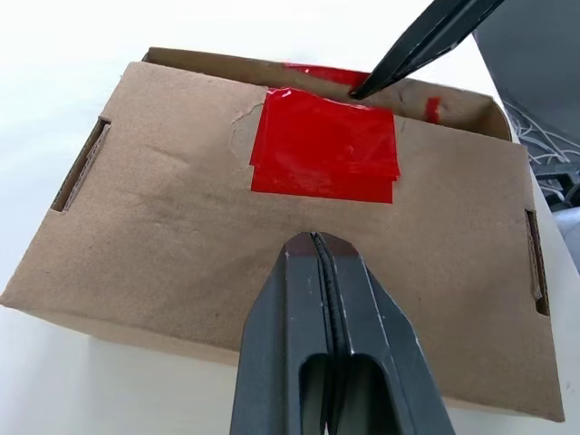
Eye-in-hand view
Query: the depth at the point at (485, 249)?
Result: 109 millimetres.
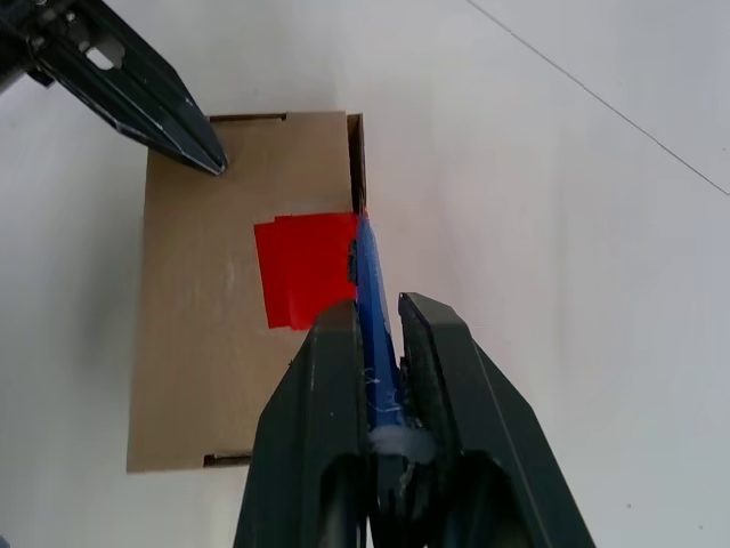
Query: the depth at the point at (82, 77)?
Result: 153 millimetres.
